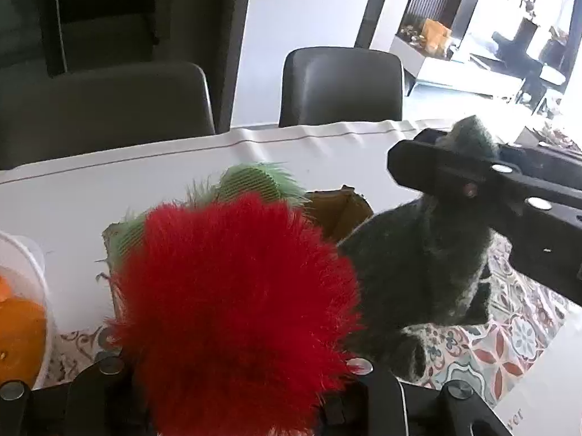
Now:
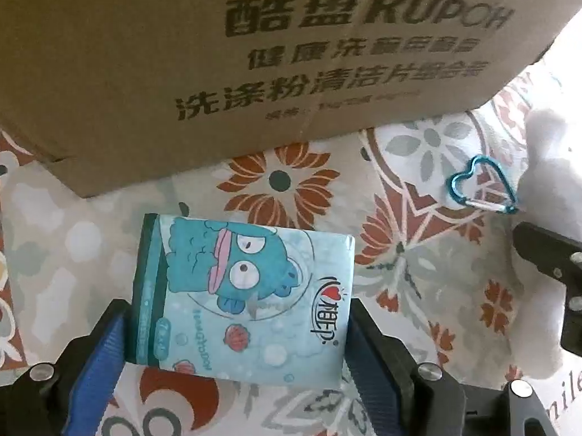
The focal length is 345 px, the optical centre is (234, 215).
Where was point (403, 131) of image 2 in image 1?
hidden
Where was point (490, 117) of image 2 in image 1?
hidden
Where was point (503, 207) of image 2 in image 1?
hidden
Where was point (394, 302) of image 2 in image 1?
out of view
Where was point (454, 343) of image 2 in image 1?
out of view
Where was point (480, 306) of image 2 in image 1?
out of view
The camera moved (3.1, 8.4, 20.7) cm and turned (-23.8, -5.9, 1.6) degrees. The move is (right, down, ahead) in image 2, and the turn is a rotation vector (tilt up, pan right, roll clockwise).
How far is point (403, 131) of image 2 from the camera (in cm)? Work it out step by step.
Match in image 1: hidden, so can't triangulate
Estimated depth ≈ 16.3 cm
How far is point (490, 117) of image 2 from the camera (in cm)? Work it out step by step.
Match in image 1: hidden, so can't triangulate
Estimated depth ≈ 17.0 cm
